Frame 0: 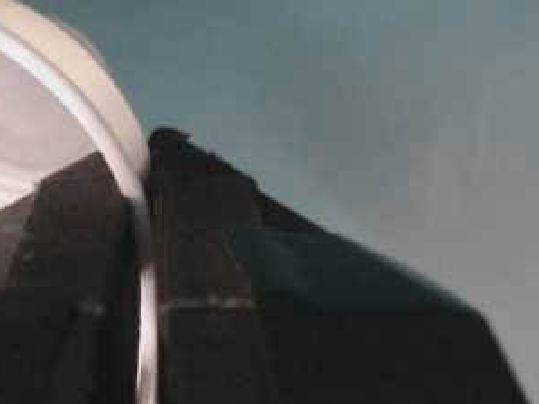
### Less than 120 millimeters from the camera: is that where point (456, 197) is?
no

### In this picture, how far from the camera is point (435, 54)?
approx. 250 millimeters

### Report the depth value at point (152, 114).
approx. 264 millimeters

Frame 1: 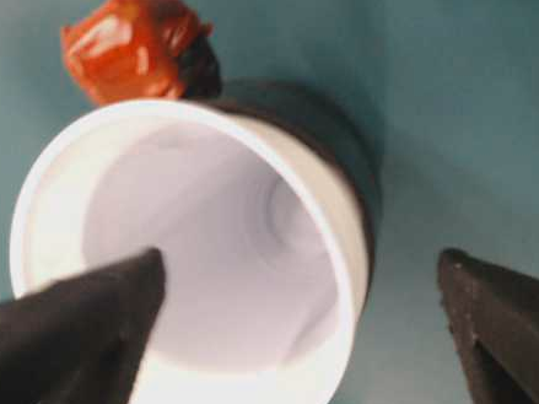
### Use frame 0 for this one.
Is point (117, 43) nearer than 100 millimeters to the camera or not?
no

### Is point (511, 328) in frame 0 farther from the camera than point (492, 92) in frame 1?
yes

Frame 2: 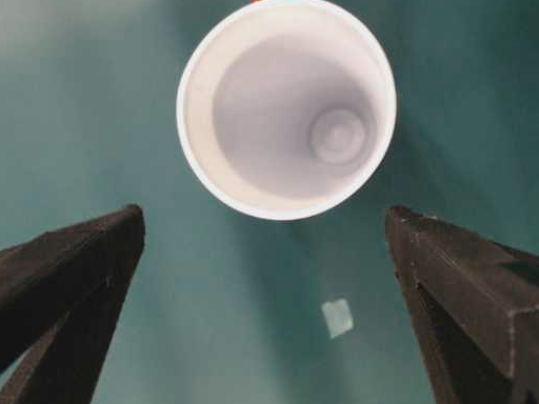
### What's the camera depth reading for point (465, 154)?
approx. 307 millimeters

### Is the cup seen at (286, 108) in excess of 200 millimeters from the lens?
yes

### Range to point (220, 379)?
approx. 327 millimeters

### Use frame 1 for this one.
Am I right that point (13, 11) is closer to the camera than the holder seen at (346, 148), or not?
no

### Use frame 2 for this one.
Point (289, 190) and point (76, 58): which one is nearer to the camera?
point (289, 190)

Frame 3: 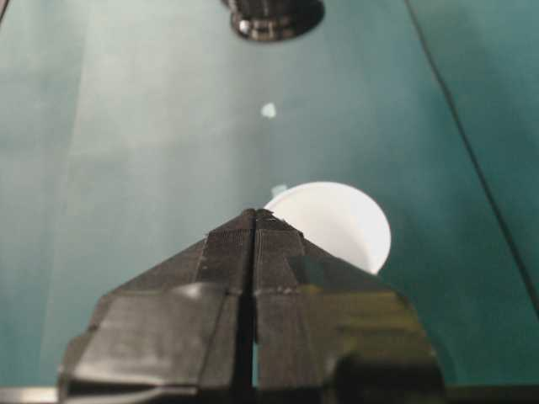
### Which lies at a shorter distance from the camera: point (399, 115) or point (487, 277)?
point (487, 277)

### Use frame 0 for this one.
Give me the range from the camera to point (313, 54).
approx. 253 millimeters

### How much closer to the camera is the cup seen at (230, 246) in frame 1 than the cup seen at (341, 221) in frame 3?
115 millimeters

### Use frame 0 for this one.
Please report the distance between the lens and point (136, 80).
approx. 261 millimeters

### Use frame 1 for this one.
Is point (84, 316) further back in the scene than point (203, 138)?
no

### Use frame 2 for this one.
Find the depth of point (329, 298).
approx. 318 millimeters

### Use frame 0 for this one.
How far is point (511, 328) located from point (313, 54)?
approx. 84 millimeters

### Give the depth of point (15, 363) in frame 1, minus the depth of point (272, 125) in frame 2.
-211 millimeters

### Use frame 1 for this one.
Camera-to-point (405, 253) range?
approx. 240 millimeters

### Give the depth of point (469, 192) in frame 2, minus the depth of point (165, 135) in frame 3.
-171 millimeters

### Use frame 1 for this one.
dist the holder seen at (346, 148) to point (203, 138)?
approx. 36 millimeters

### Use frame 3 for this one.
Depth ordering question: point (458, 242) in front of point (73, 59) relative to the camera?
yes

